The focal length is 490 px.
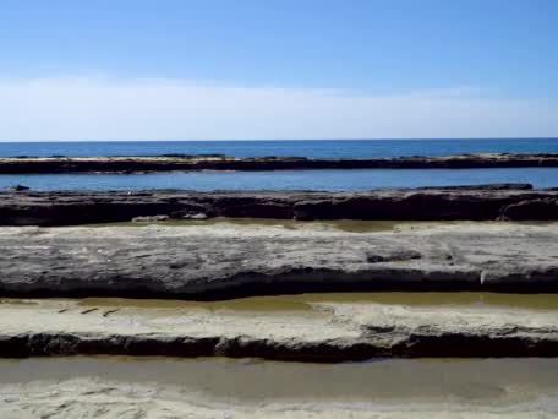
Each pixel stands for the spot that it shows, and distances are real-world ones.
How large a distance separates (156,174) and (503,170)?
21042 mm

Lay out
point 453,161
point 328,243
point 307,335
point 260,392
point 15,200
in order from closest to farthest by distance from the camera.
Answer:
point 260,392 → point 307,335 → point 328,243 → point 15,200 → point 453,161

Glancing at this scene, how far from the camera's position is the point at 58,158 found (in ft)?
127

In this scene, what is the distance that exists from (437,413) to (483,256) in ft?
11.9

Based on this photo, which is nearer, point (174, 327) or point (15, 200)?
point (174, 327)

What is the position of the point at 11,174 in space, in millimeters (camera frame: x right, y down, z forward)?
(-16529, -2155, 29582)

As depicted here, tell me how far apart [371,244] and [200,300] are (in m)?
2.85

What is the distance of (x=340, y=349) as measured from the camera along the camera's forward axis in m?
4.27

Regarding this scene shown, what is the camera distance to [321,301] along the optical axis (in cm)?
560

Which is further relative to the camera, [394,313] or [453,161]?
[453,161]

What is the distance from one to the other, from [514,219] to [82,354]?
10.4 metres

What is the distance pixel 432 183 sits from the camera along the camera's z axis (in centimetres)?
2247

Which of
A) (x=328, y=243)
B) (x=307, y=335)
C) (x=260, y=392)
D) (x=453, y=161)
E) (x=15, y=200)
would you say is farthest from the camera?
(x=453, y=161)

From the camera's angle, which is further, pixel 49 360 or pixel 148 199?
pixel 148 199

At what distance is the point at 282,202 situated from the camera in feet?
39.8

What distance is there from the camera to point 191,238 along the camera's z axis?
25.9 ft

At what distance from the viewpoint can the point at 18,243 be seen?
24.5 feet

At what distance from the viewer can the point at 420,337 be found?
4.42m

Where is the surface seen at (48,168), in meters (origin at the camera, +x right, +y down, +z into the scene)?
(-15.41, -2.74, 32.08)

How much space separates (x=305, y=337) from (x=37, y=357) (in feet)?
7.80

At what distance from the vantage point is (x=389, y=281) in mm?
6056

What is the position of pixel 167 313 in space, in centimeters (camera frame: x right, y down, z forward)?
(-119, 110, 516)

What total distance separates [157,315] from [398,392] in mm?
2553
